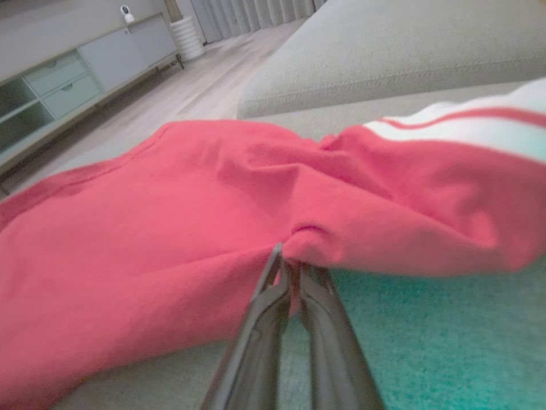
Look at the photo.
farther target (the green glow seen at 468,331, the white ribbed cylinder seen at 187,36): The white ribbed cylinder.
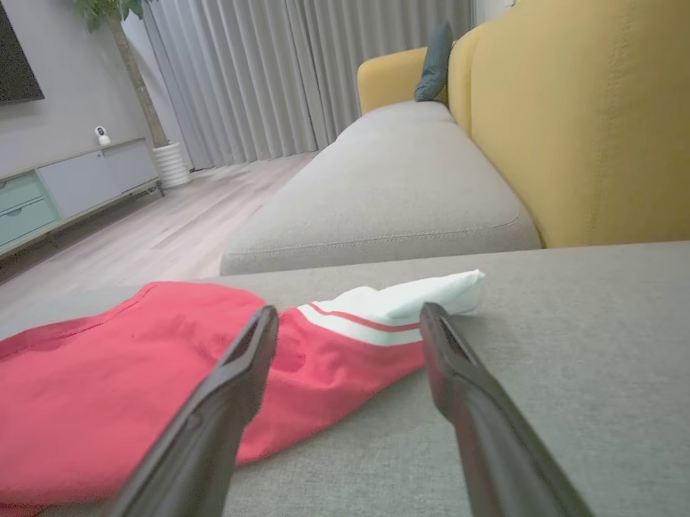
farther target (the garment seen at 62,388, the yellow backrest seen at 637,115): The yellow backrest.
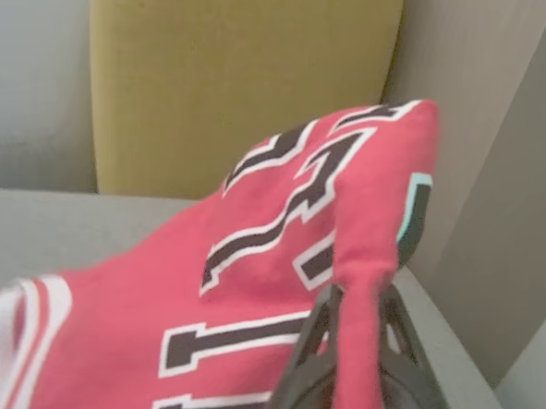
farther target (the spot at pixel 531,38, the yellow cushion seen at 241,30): The yellow cushion seen at 241,30.
